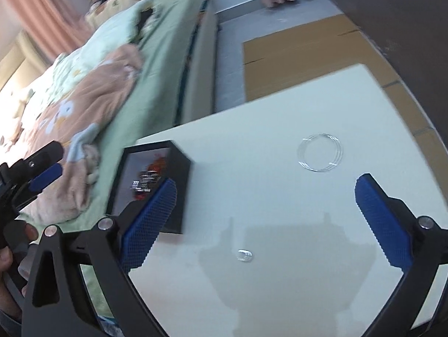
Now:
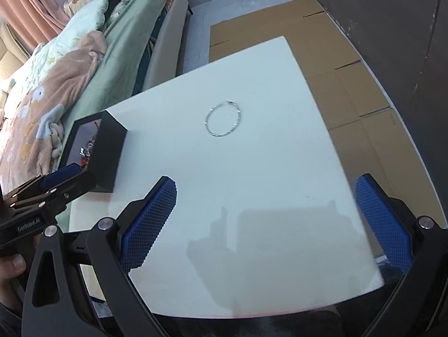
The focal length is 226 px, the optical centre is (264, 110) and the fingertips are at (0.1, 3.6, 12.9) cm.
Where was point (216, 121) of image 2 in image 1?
[314, 155]
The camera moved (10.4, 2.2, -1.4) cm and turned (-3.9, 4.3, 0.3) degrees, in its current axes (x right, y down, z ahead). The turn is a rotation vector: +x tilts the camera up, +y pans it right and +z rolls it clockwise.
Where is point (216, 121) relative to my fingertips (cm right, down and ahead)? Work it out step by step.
In image 1: (314, 155)
Lens distortion: small
Corrected for the turn = (314, 155) rotated by (3.9, -4.3, -0.3) degrees = (296, 138)
Shift in x = 296 - 216 = 80 px
Pixels from centre = 296 - 264 = 32 px
Depth = (focal length * move right - pixels from centre * move ahead) / shift = (226 * 10.4 - 32 * (-1.4)) / 80 = (2350.4 - (-44.8)) / 80 = 2395.2 / 80 = 29.9 cm
Right of the camera = (x - centre x) * depth / focal length = (216 - 264) * 29.9 / 226 = -6.4 cm
Down from the camera = (y - centre y) * depth / focal length = (121 - 110) * 29.9 / 226 = 1.5 cm
Offset = (right, down, depth) - fingertips = (-6.4, 1.5, 29.9) - (0.1, 3.6, 12.9) = (-6.5, -2.1, 17.0) cm
Between the fingers? no
